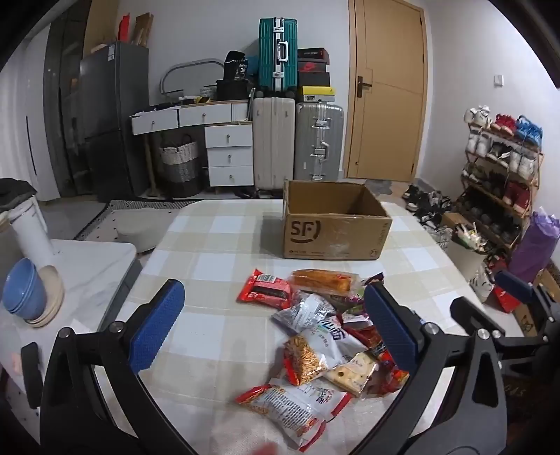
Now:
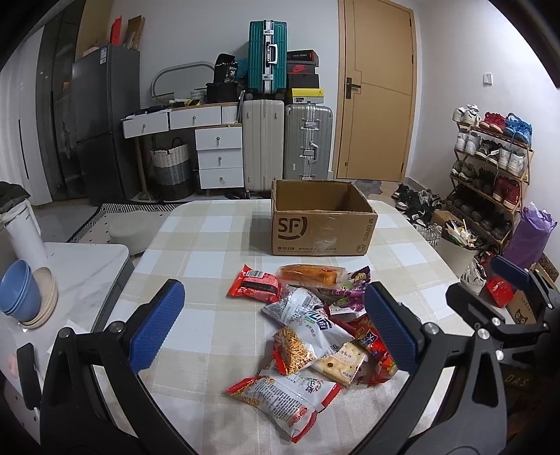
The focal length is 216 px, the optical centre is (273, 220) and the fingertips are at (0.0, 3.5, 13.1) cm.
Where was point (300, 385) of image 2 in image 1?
[310, 395]
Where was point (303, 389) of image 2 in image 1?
[313, 400]
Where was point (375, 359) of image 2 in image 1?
[386, 368]
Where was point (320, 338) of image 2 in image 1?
[332, 349]
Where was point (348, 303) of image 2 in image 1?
[361, 311]
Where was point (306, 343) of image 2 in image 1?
[319, 353]
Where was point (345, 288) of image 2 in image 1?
[359, 295]
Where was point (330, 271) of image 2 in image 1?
[344, 278]
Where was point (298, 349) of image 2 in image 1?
[310, 360]
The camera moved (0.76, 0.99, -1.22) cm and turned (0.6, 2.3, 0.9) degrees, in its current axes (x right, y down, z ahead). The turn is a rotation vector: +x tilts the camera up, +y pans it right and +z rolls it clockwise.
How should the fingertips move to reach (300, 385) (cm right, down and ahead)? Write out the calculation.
Same point in image 1: (310, 395)
Lens distortion: too large to triangulate
Depth by eye ≈ 19.4 cm
Right of the camera ≈ 3.1 cm
Down from the camera ≈ 19.1 cm
Offset = (right, down, depth) − fingertips = (3.1, 19.1, 19.4) − (0.0, 3.5, 13.1) = (3.1, 15.6, 6.3) cm
Is that point where the fingertips would close? no
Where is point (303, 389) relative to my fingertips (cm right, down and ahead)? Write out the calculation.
Same point in image 1: (313, 400)
Lens distortion: too large to triangulate
Depth by eye ≈ 18.9 cm
Right of the camera ≈ 3.5 cm
Down from the camera ≈ 19.5 cm
Offset = (right, down, depth) − fingertips = (3.5, 19.5, 18.9) − (0.0, 3.5, 13.1) = (3.5, 16.0, 5.8) cm
Is that point where the fingertips would close? no
